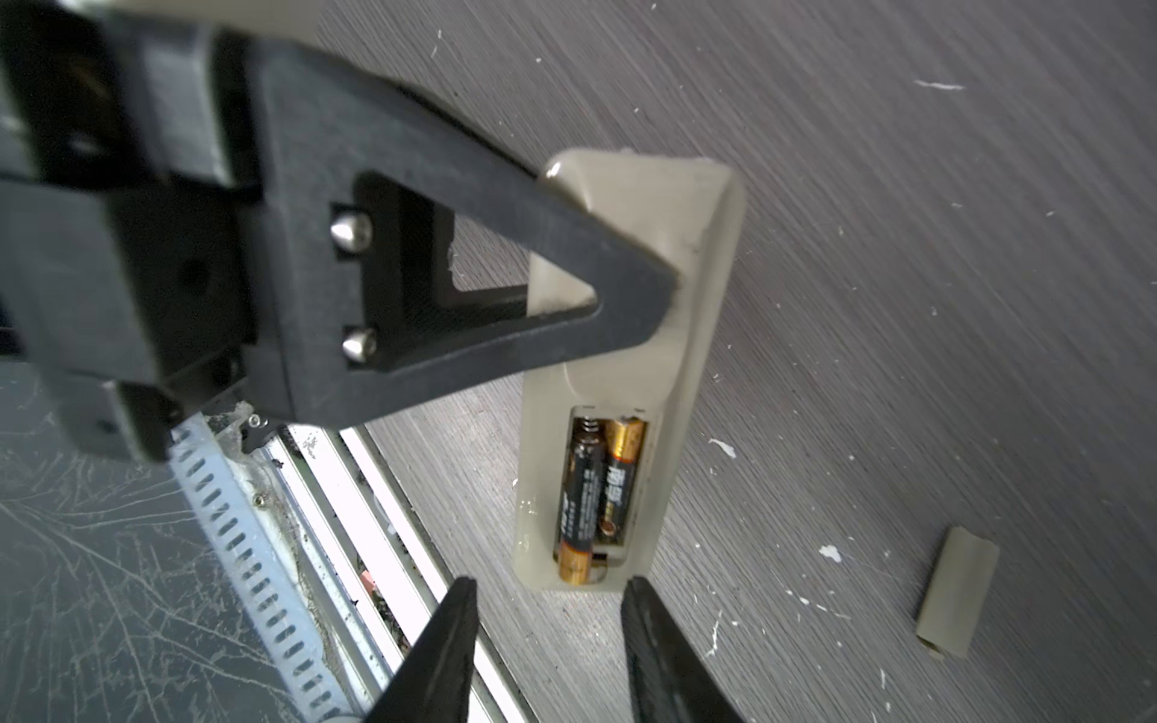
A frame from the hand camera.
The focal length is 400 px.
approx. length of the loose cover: 0.06 m.
